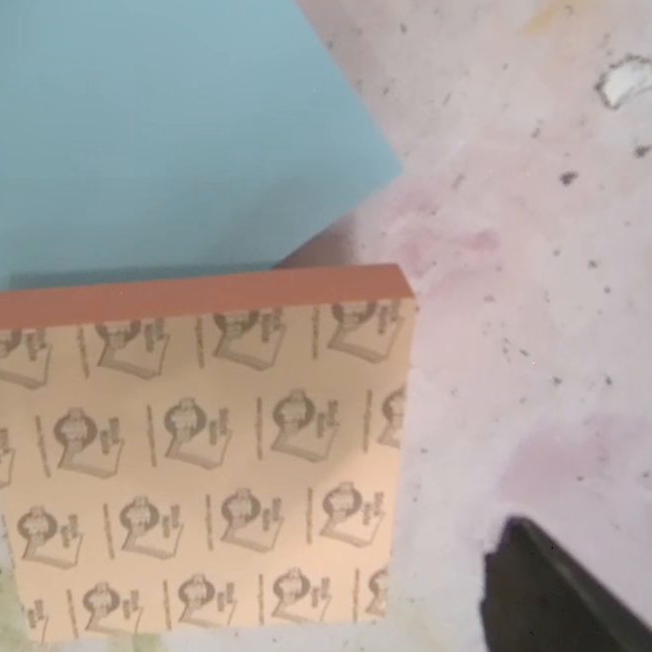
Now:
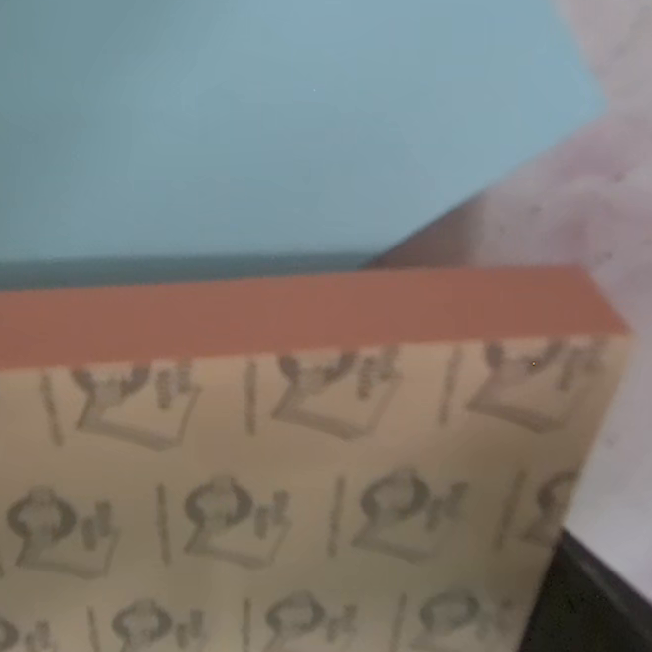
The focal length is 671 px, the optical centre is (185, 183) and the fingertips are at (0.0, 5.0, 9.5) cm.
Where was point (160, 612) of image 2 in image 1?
[151, 506]
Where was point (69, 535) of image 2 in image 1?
[92, 443]
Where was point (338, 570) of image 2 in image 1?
[265, 469]
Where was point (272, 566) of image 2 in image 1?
[222, 467]
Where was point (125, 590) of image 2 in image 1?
[128, 488]
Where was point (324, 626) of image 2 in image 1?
[260, 516]
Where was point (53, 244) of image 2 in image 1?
[78, 258]
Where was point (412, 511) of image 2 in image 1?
[306, 422]
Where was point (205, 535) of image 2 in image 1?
[178, 443]
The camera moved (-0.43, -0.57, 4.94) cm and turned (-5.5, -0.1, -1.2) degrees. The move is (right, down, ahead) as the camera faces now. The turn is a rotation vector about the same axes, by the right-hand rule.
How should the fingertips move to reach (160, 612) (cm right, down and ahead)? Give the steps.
In image 1: (151, 506)
Lens distortion: small
With the camera's turn undone = (151, 506) rotated by (5.5, 0.1, 1.2) degrees = (148, 429)
Disparity in y = 429 − 612 = -183 px
Pixels from centre = 429 − 183 = 246 px
Depth = (focal length × move down − pixels from centre × move ahead) ÷ disparity = (671 × (-0.57) − 246 × 4.94) ÷ (-183) = (-382.47 − 1215.24) ÷ (-183) = -1597.71 ÷ (-183) = 8.7 cm
Right of the camera ≈ -0.3 cm
Down from the camera ≈ 5.2 cm
Offset = (right, down, depth) − fingertips = (-0.3, 5.2, 8.7) − (0.0, 5.0, 9.5) = (-0.3, 0.2, -0.8) cm
Between the fingers? yes
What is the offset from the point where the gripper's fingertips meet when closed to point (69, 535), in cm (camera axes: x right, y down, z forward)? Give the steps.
In image 1: (92, 443)
Lens distortion: small
With the camera's turn undone = (92, 443) rotated by (5.5, 0.1, 1.2) degrees = (92, 369)
Disparity in y = 369 − 535 = -166 px
Pixels from centre = 369 − 183 = 186 px
Depth = (focal length × move down − pixels from centre × move ahead) ÷ disparity = (671 × (-0.57) − 186 × 4.94) ÷ (-166) = (-382.47 − 918.84) ÷ (-166) = -1301.31 ÷ (-166) = 7.8 cm
Right of the camera ≈ -1.4 cm
Down from the camera ≈ 3.8 cm
Offset = (right, down, depth) − fingertips = (-1.4, 3.8, 7.8) − (0.0, 5.0, 9.5) = (-1.4, -1.2, -1.7) cm
Between the fingers? no
